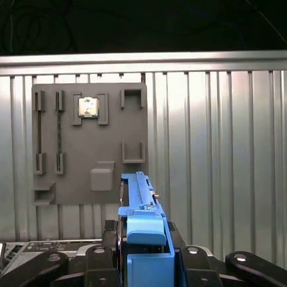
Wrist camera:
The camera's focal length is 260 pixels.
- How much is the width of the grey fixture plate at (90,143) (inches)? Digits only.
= 7.9
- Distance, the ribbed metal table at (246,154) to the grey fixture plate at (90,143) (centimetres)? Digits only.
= 28.8
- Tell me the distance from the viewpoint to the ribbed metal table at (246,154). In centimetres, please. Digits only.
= 48.4
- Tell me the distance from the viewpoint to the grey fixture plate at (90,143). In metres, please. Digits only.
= 0.471
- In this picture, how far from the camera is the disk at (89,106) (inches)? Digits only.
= 18.0
